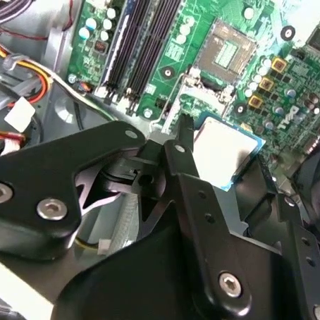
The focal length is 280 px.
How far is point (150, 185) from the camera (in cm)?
11.2
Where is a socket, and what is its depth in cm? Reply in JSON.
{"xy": [232, 47], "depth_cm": 23.3}
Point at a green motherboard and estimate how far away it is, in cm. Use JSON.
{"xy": [304, 78], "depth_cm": 25.1}
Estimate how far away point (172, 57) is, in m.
0.24
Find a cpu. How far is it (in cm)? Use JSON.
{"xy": [228, 149], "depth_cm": 14.7}
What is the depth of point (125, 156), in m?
0.10
